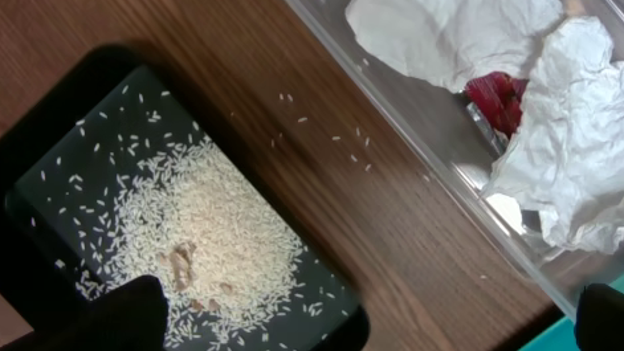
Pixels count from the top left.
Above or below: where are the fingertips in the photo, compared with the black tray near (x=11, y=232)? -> Below
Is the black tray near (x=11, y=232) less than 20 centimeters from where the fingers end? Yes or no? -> No
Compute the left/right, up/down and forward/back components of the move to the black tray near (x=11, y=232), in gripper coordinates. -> Left 28.0 centimeters, down 13.1 centimeters and forward 19.6 centimeters
